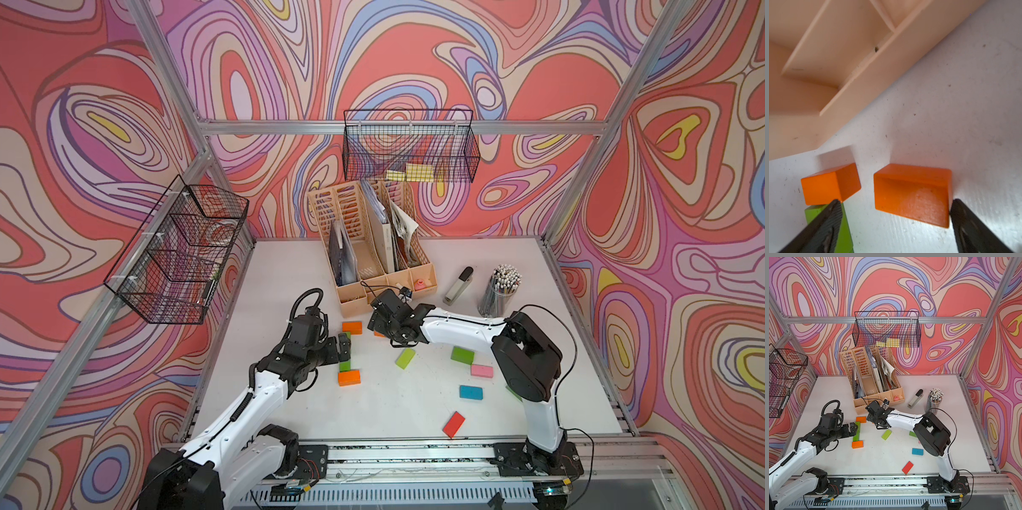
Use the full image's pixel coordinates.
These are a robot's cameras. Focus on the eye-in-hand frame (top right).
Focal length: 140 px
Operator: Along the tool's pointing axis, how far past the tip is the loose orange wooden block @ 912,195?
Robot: The loose orange wooden block @ 912,195: 1 cm.
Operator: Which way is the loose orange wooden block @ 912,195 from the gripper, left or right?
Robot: For the loose orange wooden block @ 912,195, it's right.
